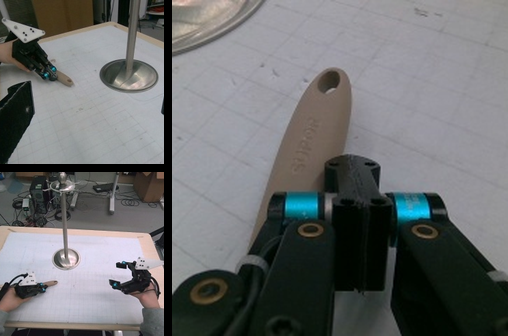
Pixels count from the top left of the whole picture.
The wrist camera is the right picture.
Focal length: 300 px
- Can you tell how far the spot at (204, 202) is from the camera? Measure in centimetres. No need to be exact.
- 11 cm
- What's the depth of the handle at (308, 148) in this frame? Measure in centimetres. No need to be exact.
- 10 cm
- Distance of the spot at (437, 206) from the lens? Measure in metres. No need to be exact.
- 0.08 m
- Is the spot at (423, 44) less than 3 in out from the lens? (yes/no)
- no
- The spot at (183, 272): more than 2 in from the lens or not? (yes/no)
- yes
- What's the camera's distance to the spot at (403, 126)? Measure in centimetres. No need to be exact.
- 13 cm
